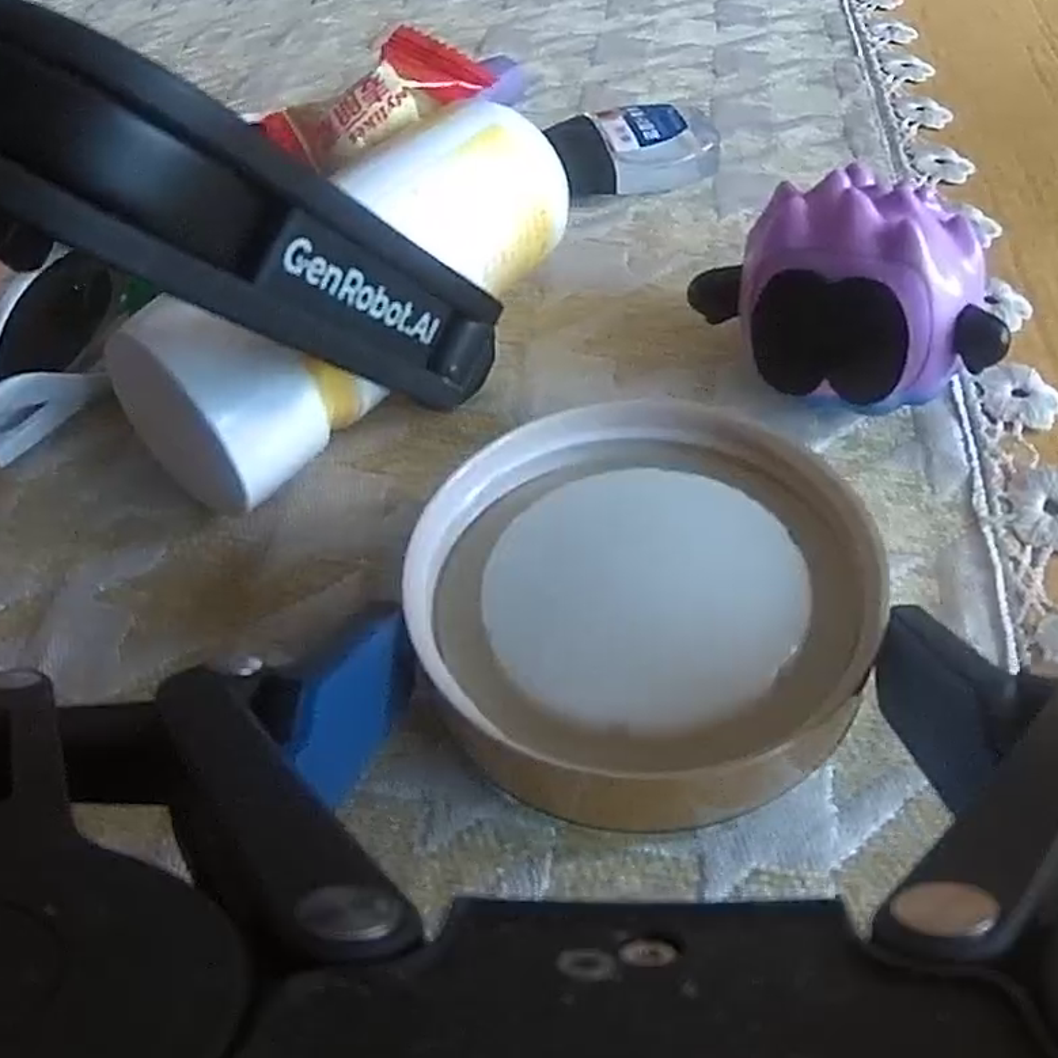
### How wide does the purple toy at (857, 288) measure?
Looks like 5.2 cm.

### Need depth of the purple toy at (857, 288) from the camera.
Approximately 19.1 cm.

